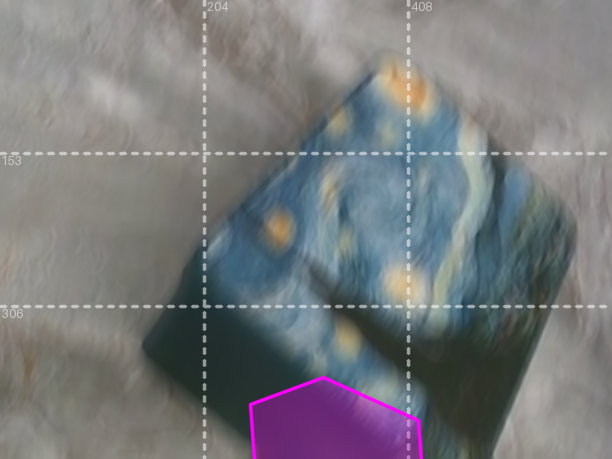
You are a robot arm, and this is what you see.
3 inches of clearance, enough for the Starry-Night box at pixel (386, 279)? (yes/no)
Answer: No
